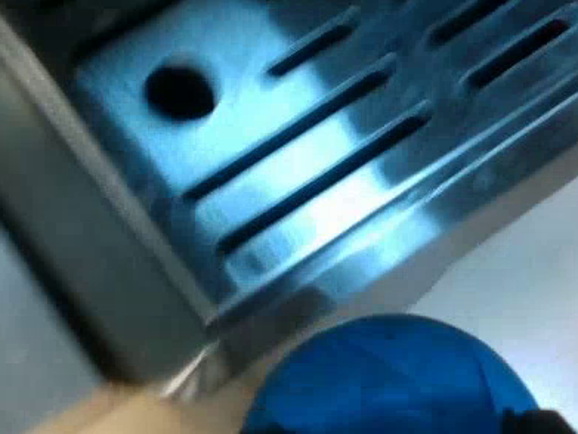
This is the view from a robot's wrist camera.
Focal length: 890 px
Tell me if the tamper at (391,415) is farther away than pixel (43,71).
nope
How far off is pixel (311,115) from whoever took this picture (inches)? Just the number.
9.2
Calculate the distance from the tamper at (391,415) to pixel (575,47). Use inches. Just the number.
5.9
7 inches — is pixel (110,77) closer than that to the camera?
nope
Where along the depth axis is pixel (438,138), counting from the camera (inches)? Just the number.
9.1
